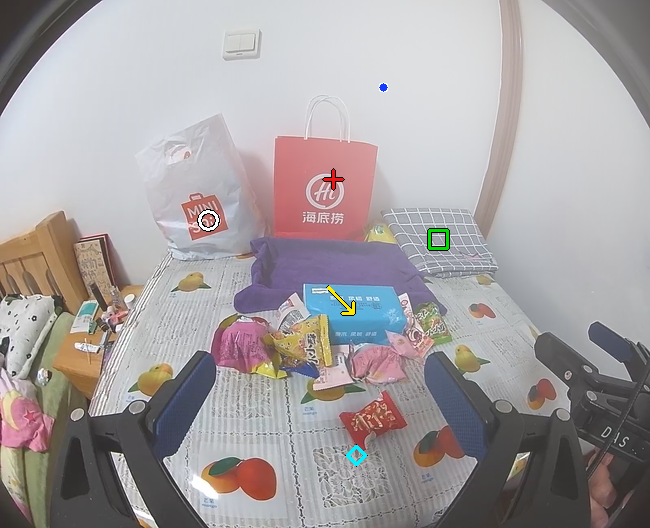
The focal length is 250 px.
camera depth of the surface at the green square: 0.636 m
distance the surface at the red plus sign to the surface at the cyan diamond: 0.506 m
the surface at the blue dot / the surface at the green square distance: 0.444 m
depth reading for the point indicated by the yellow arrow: 0.353 m
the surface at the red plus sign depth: 0.510 m
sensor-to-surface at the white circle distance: 0.486 m
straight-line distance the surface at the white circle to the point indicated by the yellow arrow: 0.364 m
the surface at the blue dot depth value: 0.474 m
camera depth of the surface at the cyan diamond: 0.233 m
